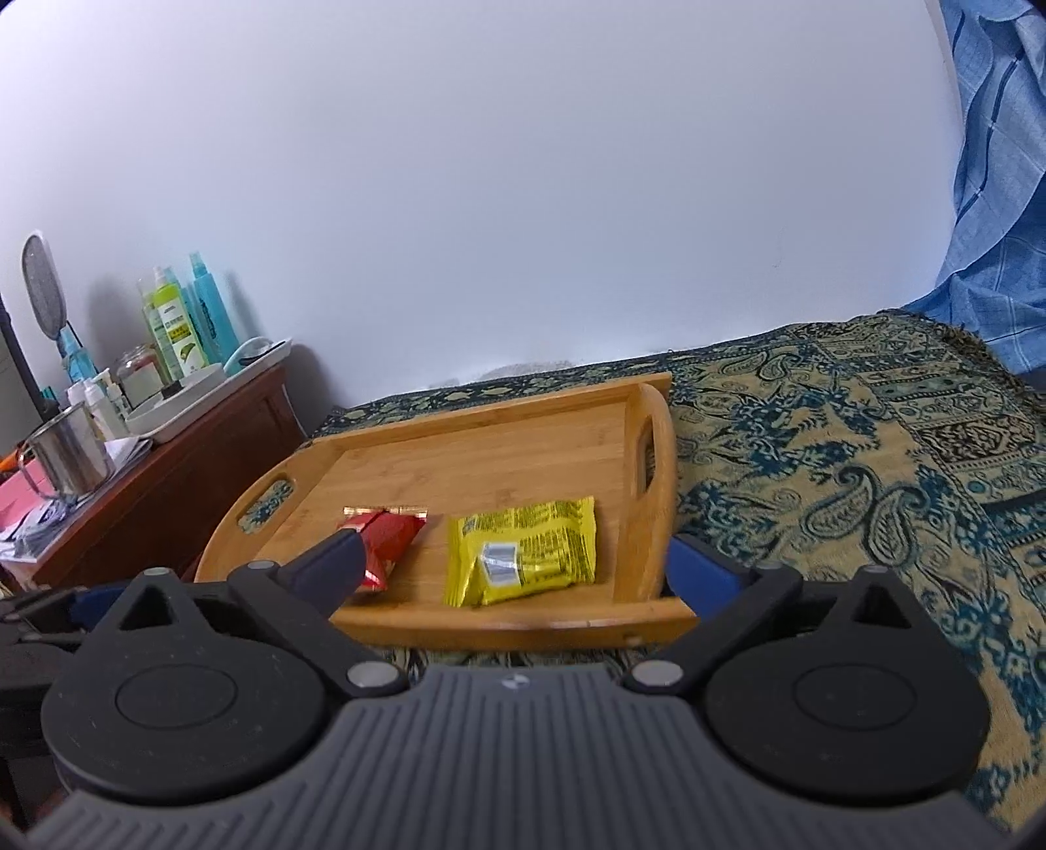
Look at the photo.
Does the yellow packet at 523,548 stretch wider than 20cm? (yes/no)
No
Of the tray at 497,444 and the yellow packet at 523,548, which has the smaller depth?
The yellow packet
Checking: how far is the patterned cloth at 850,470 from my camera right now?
Around 25.5cm
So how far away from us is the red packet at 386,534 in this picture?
Around 29.0cm
